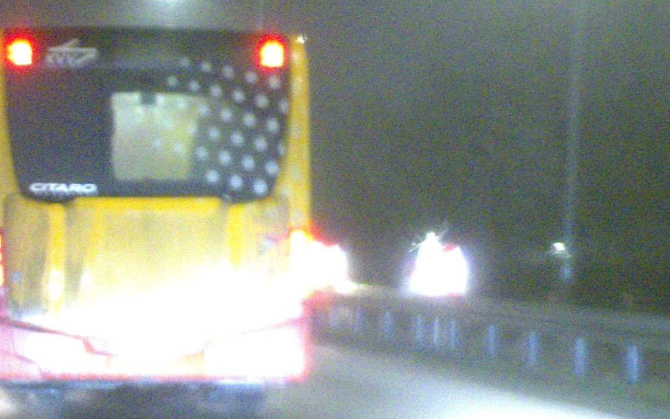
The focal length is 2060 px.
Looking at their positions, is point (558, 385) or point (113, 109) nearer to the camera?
point (113, 109)

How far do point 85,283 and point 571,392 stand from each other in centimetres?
668

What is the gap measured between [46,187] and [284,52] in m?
1.99

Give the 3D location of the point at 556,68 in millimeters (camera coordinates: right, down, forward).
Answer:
(6143, -3883, 57504)

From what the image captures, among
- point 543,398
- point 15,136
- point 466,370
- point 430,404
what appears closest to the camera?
point 15,136

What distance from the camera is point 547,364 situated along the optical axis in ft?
73.2

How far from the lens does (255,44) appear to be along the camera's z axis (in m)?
15.1

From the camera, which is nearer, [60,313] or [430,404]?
[60,313]

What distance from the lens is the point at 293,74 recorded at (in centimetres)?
1507

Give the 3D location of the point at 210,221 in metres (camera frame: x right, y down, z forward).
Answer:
(-0.90, 0.09, 14.96)

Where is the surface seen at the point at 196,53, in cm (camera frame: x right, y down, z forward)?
(-101, -112, 1500)

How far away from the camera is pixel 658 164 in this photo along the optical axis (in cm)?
4352

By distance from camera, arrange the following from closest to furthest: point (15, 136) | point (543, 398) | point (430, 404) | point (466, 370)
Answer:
point (15, 136) → point (543, 398) → point (466, 370) → point (430, 404)

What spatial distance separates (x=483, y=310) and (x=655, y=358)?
596 cm

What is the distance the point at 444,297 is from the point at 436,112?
90.3 feet

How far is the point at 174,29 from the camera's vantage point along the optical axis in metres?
15.0

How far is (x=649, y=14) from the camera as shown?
55.6 metres

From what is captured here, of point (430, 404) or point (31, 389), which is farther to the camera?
point (430, 404)

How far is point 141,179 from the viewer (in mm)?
14905

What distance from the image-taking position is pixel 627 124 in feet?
140

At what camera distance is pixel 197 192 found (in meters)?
15.0

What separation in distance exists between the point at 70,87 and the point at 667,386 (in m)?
6.84

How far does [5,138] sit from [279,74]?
2043mm
